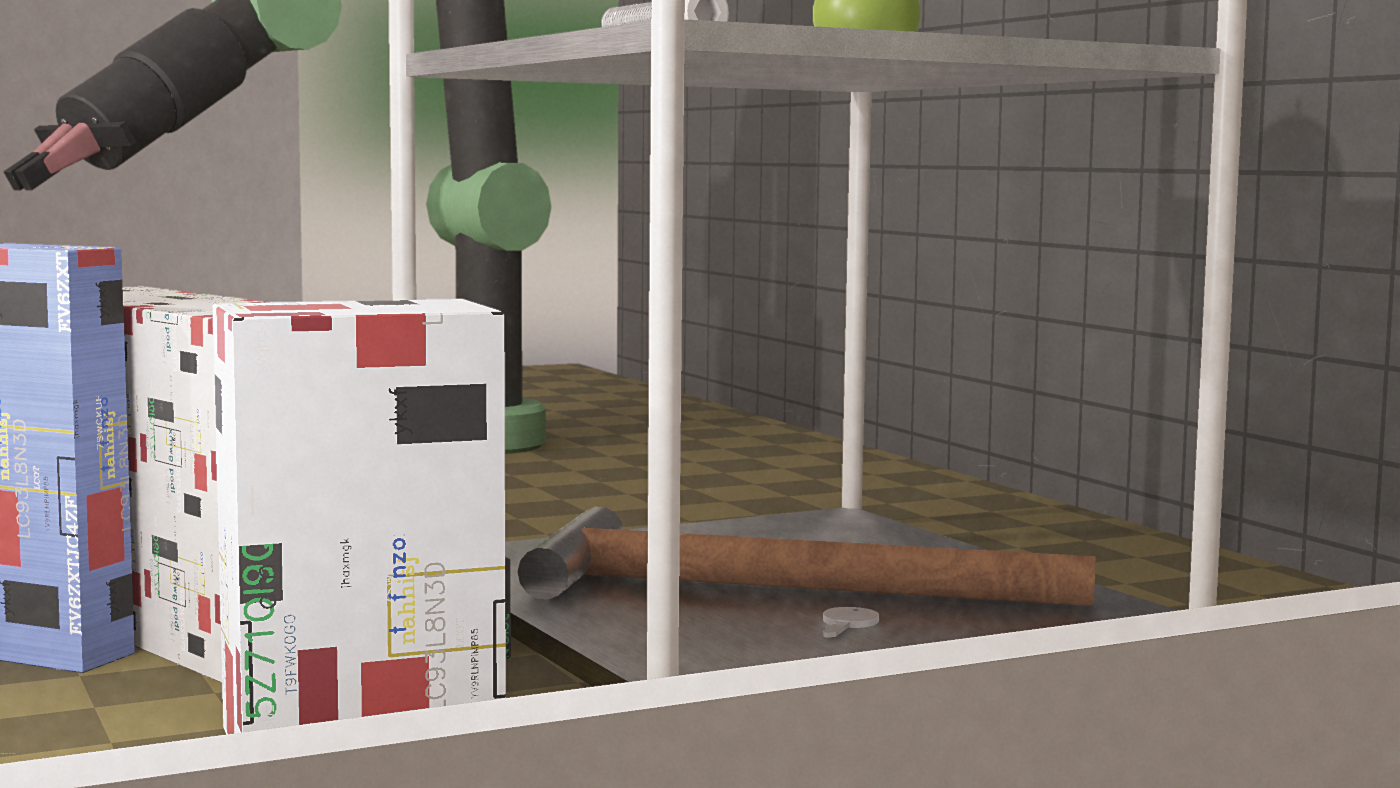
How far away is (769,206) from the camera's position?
1700 millimetres

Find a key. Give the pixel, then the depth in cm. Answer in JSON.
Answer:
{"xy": [848, 619], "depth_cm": 84.7}

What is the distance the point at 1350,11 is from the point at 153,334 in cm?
70.5

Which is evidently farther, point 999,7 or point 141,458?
point 999,7

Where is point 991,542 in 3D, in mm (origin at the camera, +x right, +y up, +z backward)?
(181, -92, -1093)

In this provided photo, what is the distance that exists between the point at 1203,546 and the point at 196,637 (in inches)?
18.84

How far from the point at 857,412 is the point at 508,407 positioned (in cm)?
38.0

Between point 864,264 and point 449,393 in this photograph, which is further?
point 864,264

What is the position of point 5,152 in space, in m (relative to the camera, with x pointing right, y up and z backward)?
(-1.996, 0.694, -5.069)

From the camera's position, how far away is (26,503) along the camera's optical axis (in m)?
0.797

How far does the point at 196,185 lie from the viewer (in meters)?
5.838

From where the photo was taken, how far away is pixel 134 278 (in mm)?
5594

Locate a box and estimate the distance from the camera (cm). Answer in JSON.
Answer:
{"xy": [359, 508], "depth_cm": 66.8}

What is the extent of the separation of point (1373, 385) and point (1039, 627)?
0.323 metres

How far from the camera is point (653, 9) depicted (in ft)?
2.253

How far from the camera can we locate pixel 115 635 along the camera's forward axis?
0.815 meters

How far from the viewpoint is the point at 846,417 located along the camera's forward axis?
44.43 inches

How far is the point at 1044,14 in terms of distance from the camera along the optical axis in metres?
1.303

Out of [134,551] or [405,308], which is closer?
[405,308]
